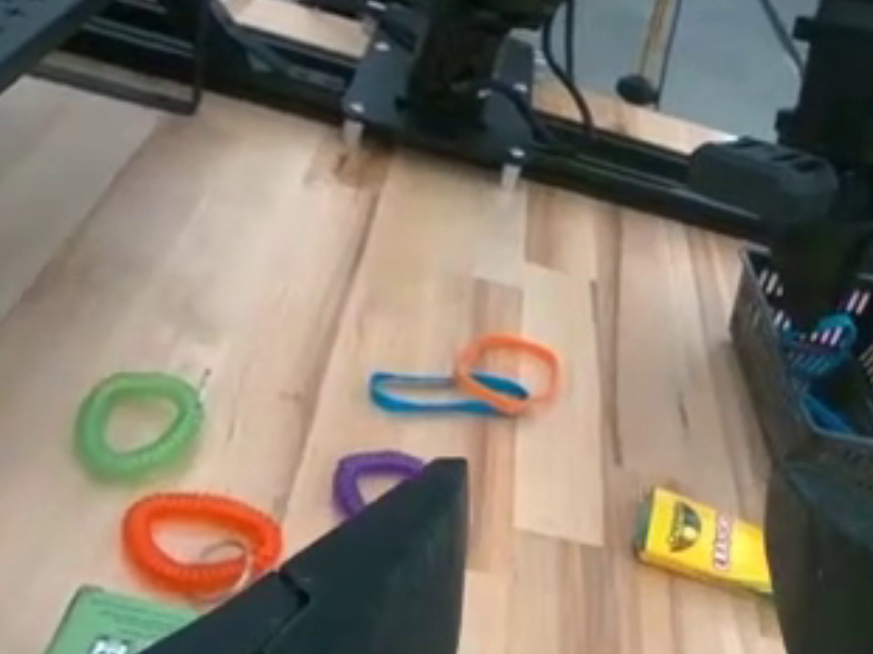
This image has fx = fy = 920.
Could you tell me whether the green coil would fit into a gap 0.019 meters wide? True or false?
False.
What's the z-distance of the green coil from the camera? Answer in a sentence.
In camera coordinates, the green coil has a depth of 0.349 meters.
